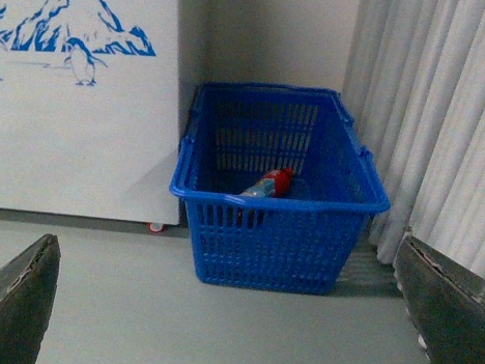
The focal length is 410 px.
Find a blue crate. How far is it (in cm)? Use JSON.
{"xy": [290, 244], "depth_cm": 71.5}
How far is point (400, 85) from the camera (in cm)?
76.3
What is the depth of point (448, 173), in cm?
62.3
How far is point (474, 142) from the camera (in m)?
0.55
